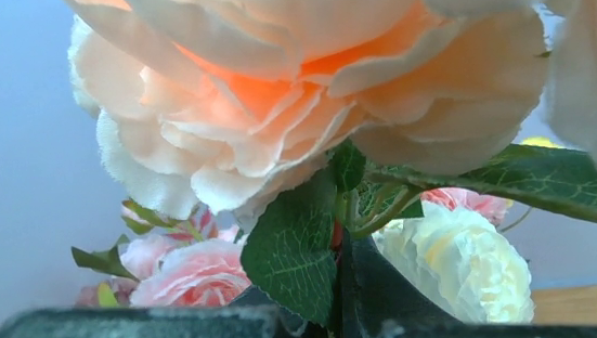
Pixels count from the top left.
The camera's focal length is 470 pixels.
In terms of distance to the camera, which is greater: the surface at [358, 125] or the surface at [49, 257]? The surface at [49, 257]
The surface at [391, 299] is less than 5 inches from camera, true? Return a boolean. True
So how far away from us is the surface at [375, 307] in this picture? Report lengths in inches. 3.0 inches
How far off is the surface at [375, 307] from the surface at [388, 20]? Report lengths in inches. 1.7 inches
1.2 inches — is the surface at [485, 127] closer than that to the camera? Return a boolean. False
